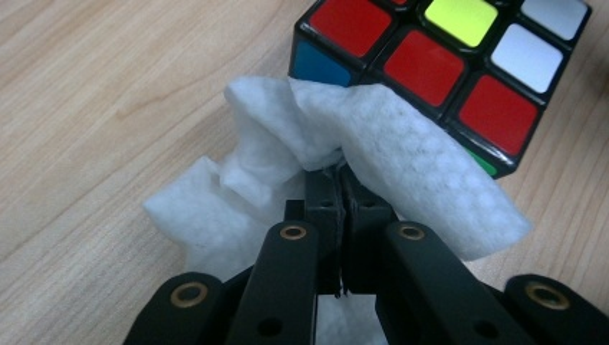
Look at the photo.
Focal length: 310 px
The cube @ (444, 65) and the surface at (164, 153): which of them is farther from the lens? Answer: The surface at (164, 153) is deeper.
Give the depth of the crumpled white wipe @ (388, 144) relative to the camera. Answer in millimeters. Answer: It's about 59 mm away.
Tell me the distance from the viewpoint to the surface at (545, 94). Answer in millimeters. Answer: Its depth is about 69 mm.
